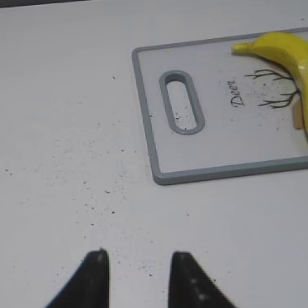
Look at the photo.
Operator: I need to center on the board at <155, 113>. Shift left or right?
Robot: Right
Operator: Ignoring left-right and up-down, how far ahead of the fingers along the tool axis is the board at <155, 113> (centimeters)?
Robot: 36 centimeters
